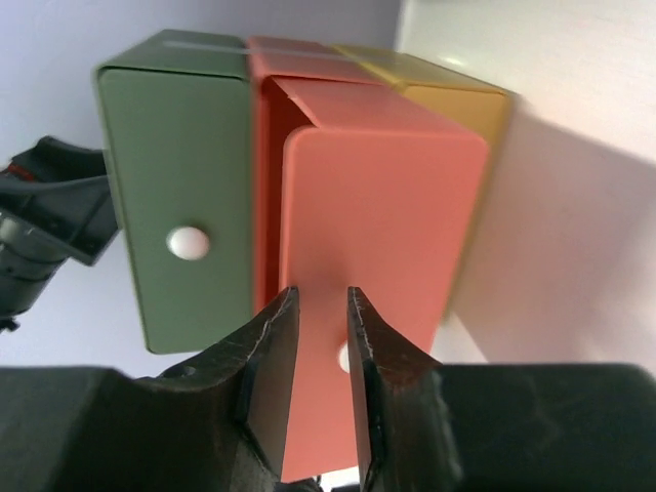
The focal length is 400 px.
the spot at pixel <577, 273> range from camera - 19.6cm
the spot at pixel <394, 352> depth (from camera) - 8.4cm
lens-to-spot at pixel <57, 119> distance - 42.3cm
